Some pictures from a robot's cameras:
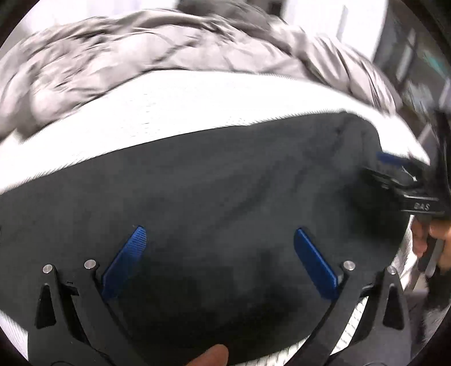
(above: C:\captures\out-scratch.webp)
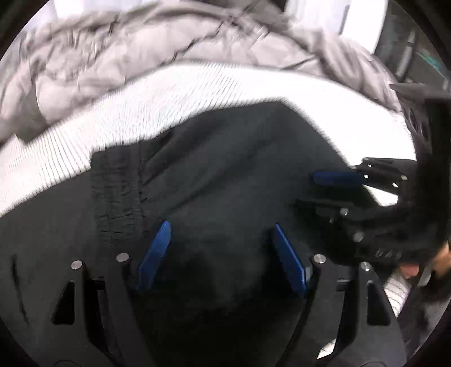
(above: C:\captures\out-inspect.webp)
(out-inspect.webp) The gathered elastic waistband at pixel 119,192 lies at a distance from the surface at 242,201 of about 0.105 m.
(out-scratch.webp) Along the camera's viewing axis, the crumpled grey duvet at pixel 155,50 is 0.366 m out.
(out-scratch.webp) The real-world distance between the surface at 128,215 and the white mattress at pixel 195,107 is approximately 0.221 m.
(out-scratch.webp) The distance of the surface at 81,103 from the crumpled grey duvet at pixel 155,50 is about 0.250 m.
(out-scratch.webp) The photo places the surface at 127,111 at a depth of 0.277 m.
